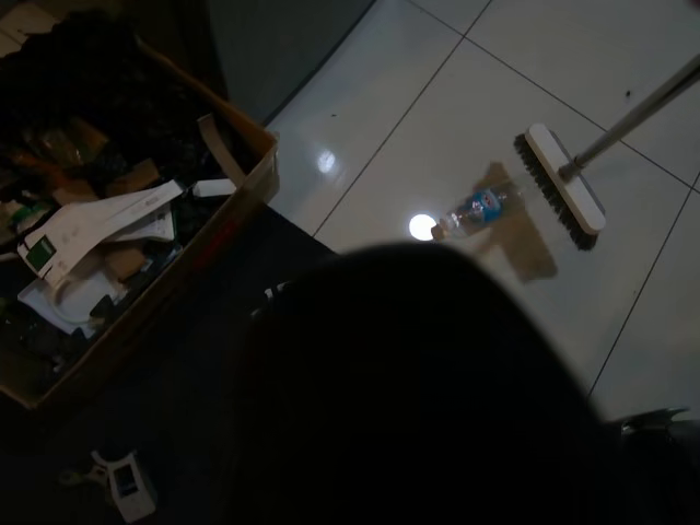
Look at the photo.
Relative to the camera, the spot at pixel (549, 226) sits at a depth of 0.825 m.
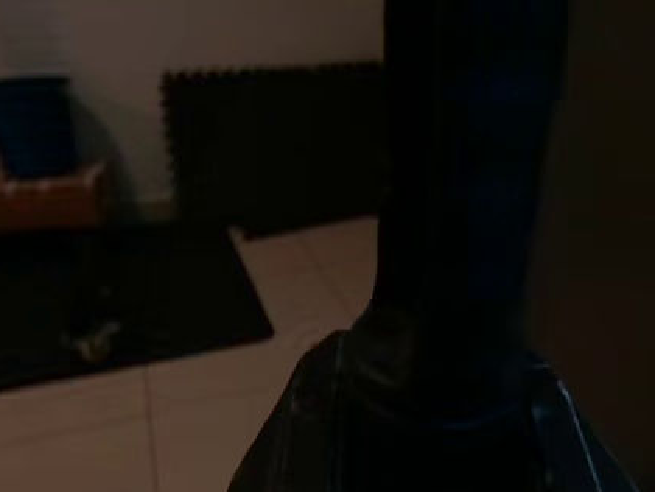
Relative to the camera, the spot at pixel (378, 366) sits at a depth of 0.071 m.
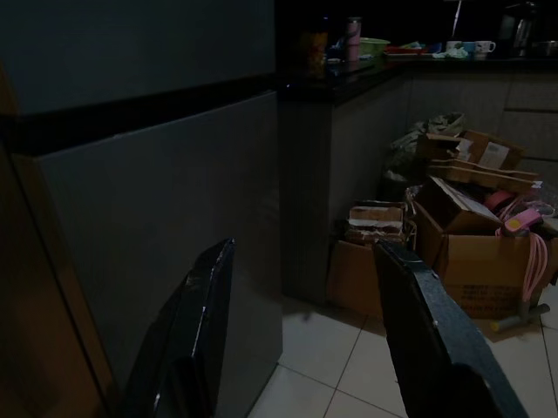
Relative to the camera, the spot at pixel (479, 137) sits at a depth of 1.296 m.
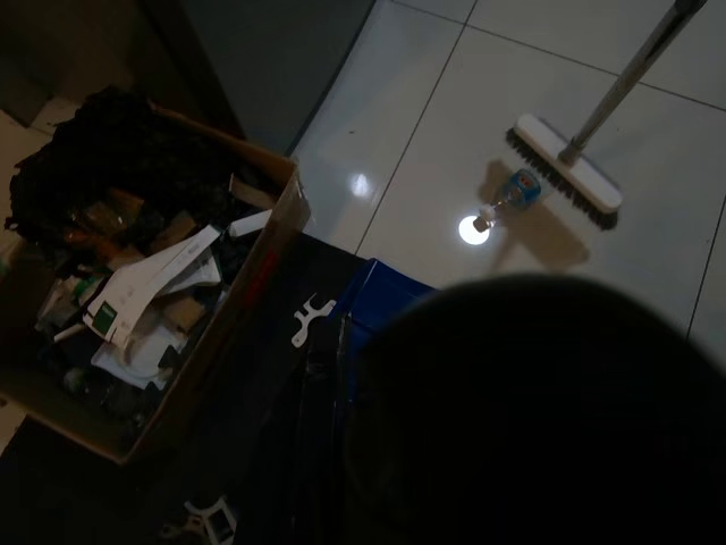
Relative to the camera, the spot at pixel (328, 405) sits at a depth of 0.075 m.
